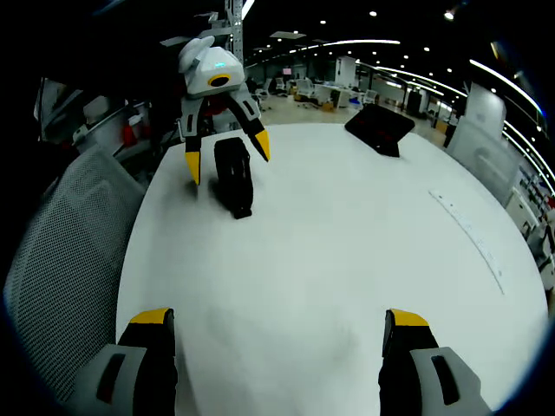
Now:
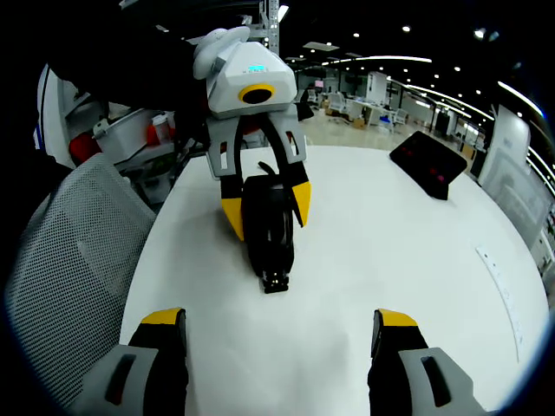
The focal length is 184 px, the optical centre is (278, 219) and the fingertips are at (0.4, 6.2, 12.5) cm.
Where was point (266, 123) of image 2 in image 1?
[229, 99]
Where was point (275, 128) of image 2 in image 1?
[235, 101]
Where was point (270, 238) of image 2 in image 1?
[233, 172]
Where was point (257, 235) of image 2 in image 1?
[222, 173]
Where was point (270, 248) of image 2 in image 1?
[235, 183]
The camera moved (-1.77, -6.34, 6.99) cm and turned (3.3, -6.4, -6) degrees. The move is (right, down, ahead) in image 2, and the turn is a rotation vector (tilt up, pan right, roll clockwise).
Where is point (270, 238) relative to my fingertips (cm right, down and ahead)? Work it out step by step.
In image 1: (233, 172)
Lens distortion: small
Corrected for the turn = (233, 172) rotated by (-3.3, 6.4, 6) degrees = (259, 181)
Shift in y = 181 - 238 = -57 px
Pixels from centre = 181 - 219 = -38 px
Depth = (focal length * move down - pixels from centre * move ahead) / shift = (184 * (-6.34) - (-38) * 6.99) / (-57) = (-1166.56 - (-265.62)) / (-57) = -900.94 / (-57) = 15.8 cm
Right of the camera = (x - centre x) * depth / focal length = (270 - 278) * 15.8 / 184 = -0.7 cm
Down from the camera = (y - centre y) * depth / focal length = (238 - 219) * 15.8 / 184 = 1.6 cm
Offset = (right, down, depth) - fingertips = (-0.7, 1.6, 15.8) - (0.4, 6.2, 12.5) = (-1.1, -4.6, 3.3) cm
If I closed now, would that point be between the fingertips? no
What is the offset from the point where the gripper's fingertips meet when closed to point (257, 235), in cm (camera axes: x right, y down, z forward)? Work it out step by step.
In image 1: (222, 173)
Lens distortion: small
Corrected for the turn = (222, 173) rotated by (-3.3, 6.4, 6) degrees = (249, 181)
Shift in y = 181 - 235 = -54 px
Pixels from centre = 181 - 219 = -38 px
Depth = (focal length * move down - pixels from centre * move ahead) / shift = (184 * (-6.34) - (-38) * 6.99) / (-54) = (-1166.56 - (-265.62)) / (-54) = -900.94 / (-54) = 16.7 cm
Right of the camera = (x - centre x) * depth / focal length = (257 - 278) * 16.7 / 184 = -1.9 cm
Down from the camera = (y - centre y) * depth / focal length = (235 - 219) * 16.7 / 184 = 1.5 cm
Offset = (right, down, depth) - fingertips = (-1.9, 1.5, 16.7) - (0.4, 6.2, 12.5) = (-2.3, -4.7, 4.2) cm
If I closed now, would that point be between the fingertips? no
